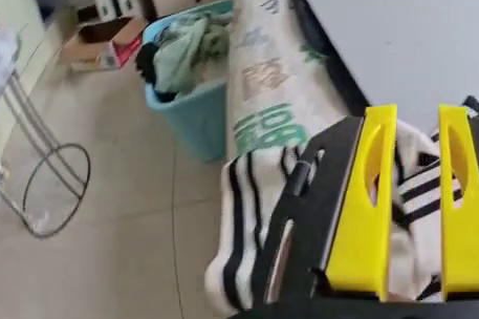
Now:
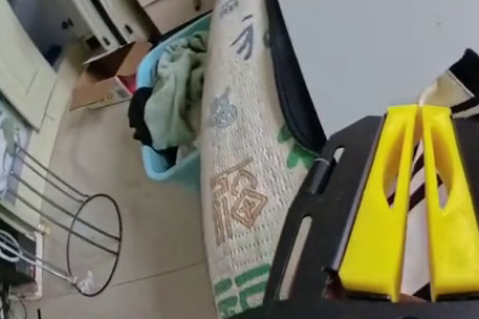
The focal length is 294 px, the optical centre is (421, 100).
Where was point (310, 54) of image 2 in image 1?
[325, 12]
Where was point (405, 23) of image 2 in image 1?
[386, 7]
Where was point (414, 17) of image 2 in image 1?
[393, 6]
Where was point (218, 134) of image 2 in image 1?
[252, 48]
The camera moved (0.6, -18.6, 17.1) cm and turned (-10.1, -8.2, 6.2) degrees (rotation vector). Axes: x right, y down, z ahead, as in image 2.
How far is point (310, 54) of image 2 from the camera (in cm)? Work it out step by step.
In image 1: (325, 12)
Lens distortion: too large to triangulate
Estimated depth ≈ 34.4 cm
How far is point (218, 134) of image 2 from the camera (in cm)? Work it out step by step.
In image 1: (252, 48)
Lens distortion: too large to triangulate
Estimated depth ≈ 30.5 cm
